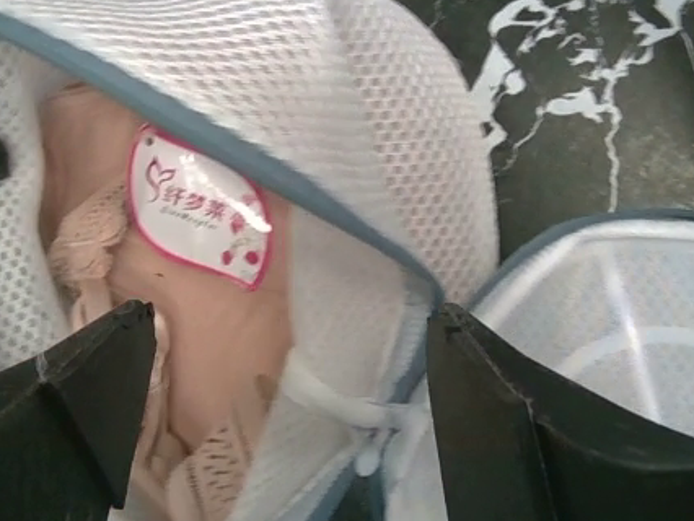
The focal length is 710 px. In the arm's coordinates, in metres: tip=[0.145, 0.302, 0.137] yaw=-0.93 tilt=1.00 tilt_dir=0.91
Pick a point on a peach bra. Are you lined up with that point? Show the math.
Peach bra: at (95, 243)
Going straight down, the gripper lands at: (349, 309)
Offset right in the image: about -0.094 m
Offset up in the image: about 0.021 m
Image right, in the arm's axes = (cos(yaw), sin(yaw)) = (cos(-0.93), sin(-0.93)) = (0.598, -0.802)
Image up, in the arm's axes = (-sin(yaw), cos(yaw)) = (0.802, 0.598)
Move = offset right * image right + offset up * image up = -0.094 * (0.598, -0.802) + 0.021 * (0.802, 0.598) = (-0.039, 0.088) m
Goal = tip + move = (0.145, 0.302) + (-0.039, 0.088) = (0.106, 0.390) m
Length of the move = sqrt((-0.039)^2 + 0.088^2) = 0.096 m
Lined up (within 0.02 m)? 0.096 >= 0.02, so no
